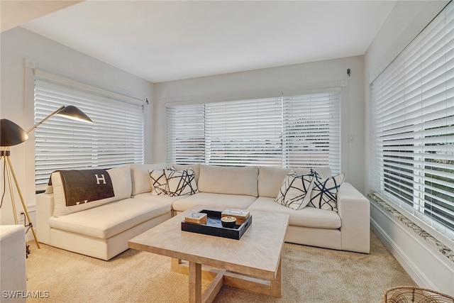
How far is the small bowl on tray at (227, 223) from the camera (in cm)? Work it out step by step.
Endpoints: (220, 220), (236, 220)
True size ≈ 11.2 cm
Size in pixels = 236 - 220 = 16 px
Focal length ≈ 210 px
Depth = focal length × true size / size in pixels = 210 × 11.2 / 16 = 147.0 cm
